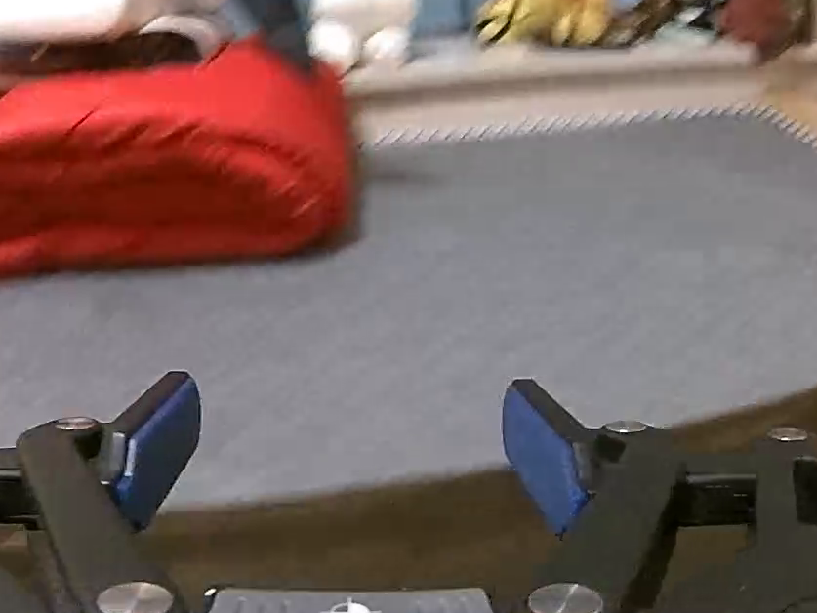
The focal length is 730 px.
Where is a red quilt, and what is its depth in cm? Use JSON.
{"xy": [225, 156], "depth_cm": 87.1}
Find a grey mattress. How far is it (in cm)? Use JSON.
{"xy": [671, 265], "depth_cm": 76.4}
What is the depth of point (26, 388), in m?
0.685
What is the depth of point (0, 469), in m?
0.084
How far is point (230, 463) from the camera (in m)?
0.542
